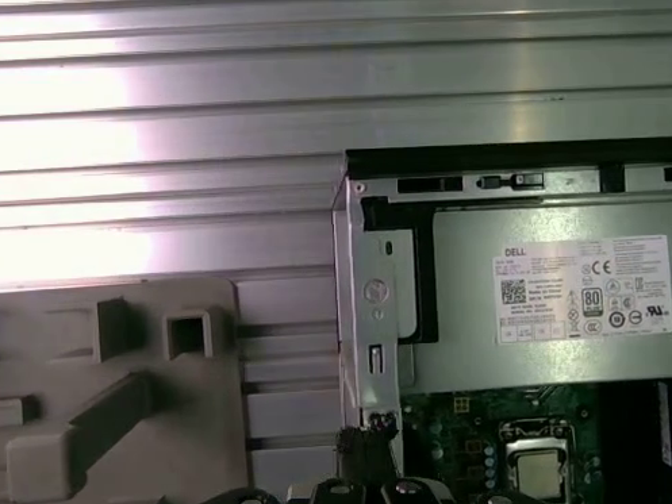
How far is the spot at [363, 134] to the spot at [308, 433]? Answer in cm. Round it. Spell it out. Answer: twenty-two centimetres
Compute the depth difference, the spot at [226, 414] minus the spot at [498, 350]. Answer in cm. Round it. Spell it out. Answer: fourteen centimetres
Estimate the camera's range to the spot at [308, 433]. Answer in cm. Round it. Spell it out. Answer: thirty-eight centimetres
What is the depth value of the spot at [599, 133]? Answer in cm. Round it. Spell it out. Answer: forty centimetres
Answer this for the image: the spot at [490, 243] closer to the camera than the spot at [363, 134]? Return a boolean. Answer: true
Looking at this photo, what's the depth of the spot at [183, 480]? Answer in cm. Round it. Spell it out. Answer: thirty-seven centimetres
